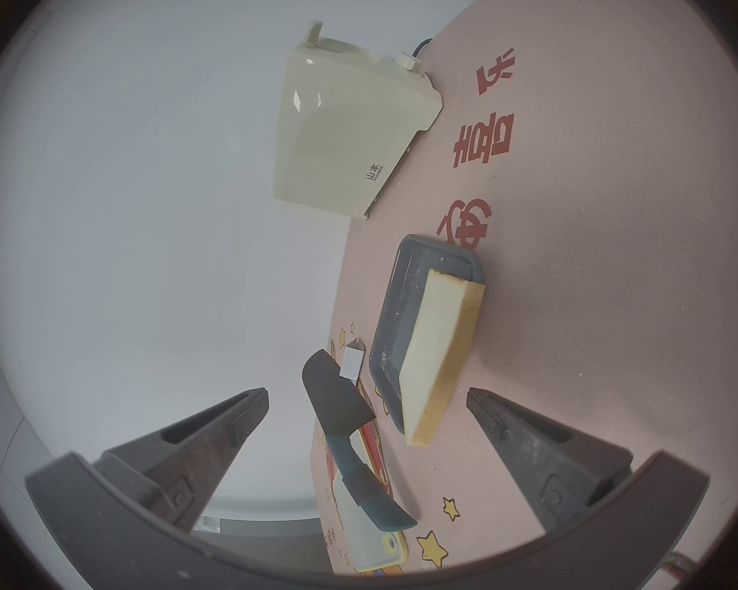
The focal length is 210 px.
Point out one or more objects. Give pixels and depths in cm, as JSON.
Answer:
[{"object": "bread", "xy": [435, 345], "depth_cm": 11.2}, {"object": "toaster", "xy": [344, 145], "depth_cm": 20.9}, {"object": "plate", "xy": [400, 302], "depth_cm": 21.3}]

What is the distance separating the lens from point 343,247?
0.467m

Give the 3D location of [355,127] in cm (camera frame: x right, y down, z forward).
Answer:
(-1.4, -17.6, 18.7)

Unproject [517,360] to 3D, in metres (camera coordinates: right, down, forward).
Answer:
(0.079, 0.035, 0.098)

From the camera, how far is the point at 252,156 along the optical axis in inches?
13.38

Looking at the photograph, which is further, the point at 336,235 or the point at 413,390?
the point at 336,235

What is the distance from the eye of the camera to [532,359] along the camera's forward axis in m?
0.089

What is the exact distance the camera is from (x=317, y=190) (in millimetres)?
280

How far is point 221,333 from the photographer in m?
0.450

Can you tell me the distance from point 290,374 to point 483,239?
22.43 inches

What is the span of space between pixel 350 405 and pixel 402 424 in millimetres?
107

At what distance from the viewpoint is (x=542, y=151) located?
0.274ft

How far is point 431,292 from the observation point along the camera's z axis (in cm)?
14.2

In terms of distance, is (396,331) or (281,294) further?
(281,294)

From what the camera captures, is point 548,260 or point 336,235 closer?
point 548,260

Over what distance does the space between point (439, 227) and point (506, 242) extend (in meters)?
0.070

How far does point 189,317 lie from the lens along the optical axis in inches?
16.22

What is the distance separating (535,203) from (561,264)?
3.7cm
